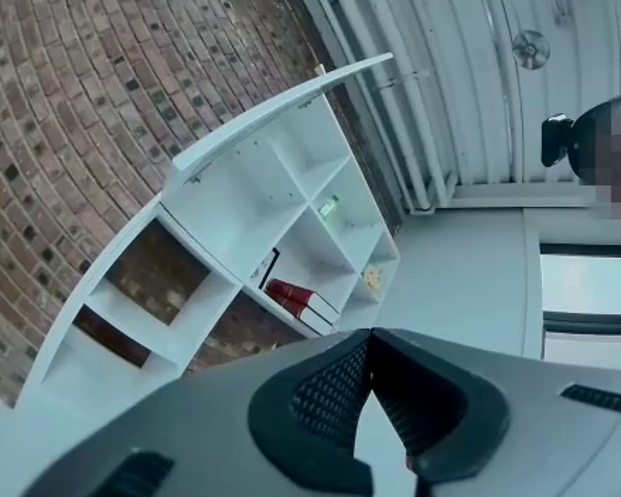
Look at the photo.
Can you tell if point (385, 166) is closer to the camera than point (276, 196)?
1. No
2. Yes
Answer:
1
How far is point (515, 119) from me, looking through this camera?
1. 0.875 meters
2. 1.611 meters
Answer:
1
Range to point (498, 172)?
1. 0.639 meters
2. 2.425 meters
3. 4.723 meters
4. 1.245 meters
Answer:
4
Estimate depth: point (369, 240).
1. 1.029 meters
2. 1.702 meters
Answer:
1
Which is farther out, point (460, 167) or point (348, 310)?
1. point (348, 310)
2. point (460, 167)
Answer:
2
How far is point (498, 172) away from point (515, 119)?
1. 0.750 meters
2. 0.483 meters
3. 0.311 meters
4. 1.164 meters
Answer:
2
